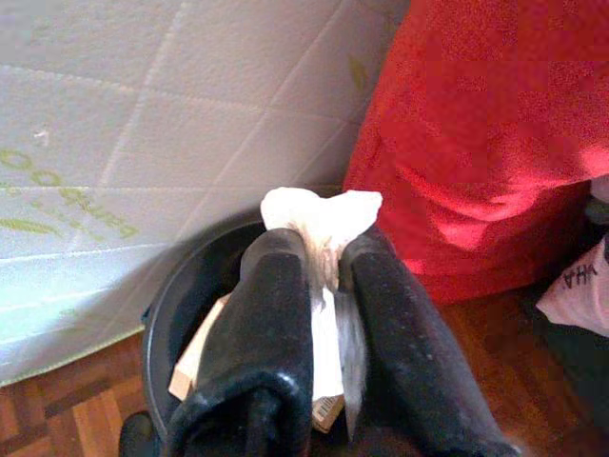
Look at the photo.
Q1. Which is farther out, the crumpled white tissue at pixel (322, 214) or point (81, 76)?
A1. Point (81, 76)

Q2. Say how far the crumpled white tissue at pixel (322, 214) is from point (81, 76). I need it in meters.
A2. About 0.184 meters

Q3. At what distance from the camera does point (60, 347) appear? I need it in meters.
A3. About 0.607 meters

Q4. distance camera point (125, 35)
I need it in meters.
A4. About 0.195 meters

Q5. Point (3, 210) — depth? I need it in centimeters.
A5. About 27.5 centimeters

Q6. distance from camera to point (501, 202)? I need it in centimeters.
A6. About 25.4 centimeters

